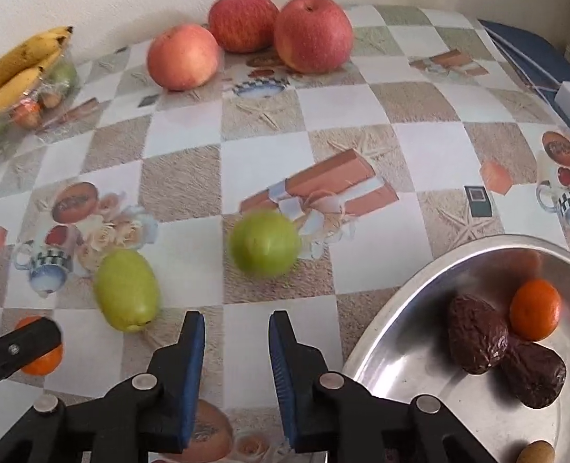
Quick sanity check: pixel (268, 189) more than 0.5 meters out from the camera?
no
